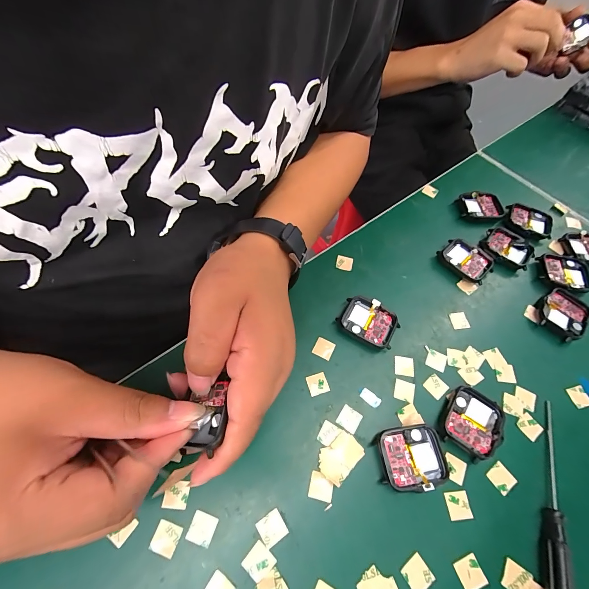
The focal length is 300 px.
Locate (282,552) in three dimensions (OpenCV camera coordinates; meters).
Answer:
(-0.007, 0.156, 0.181)

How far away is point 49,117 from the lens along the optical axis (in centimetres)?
14.3

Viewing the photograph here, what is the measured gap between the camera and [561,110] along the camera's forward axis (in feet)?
1.460

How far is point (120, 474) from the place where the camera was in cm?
13.7

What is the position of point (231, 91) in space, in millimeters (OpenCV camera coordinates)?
(-38, -123, 181)

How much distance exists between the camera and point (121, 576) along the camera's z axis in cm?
17.1

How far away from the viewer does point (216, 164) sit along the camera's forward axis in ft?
0.698

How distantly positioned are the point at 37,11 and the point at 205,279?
0.129 meters

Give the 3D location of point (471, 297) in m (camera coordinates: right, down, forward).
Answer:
(0.166, 0.003, 0.279)

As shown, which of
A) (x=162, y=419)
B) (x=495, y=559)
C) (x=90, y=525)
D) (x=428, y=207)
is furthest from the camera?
(x=428, y=207)

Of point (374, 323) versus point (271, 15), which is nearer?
point (271, 15)

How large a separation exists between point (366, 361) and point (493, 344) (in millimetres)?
114

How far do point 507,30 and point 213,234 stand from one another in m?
0.484

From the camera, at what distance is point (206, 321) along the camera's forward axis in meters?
0.163

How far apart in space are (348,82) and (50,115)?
8.26 inches

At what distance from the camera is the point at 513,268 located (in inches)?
11.84

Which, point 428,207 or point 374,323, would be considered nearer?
point 374,323

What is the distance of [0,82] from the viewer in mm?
129

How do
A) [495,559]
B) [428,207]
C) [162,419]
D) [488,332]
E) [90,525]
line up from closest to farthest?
[90,525] < [162,419] < [495,559] < [488,332] < [428,207]

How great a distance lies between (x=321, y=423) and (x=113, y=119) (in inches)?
8.92

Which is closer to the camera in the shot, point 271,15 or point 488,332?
point 271,15

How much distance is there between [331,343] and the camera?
0.813ft

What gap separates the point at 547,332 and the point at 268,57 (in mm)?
311
